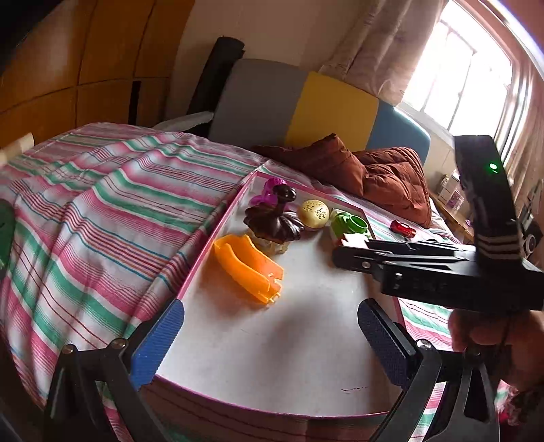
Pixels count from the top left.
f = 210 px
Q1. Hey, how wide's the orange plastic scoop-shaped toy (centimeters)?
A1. 3.3cm

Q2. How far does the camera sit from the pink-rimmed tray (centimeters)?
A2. 14.2cm

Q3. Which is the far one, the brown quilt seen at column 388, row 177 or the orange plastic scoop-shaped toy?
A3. The brown quilt

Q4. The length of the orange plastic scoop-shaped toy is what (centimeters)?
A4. 7.3cm

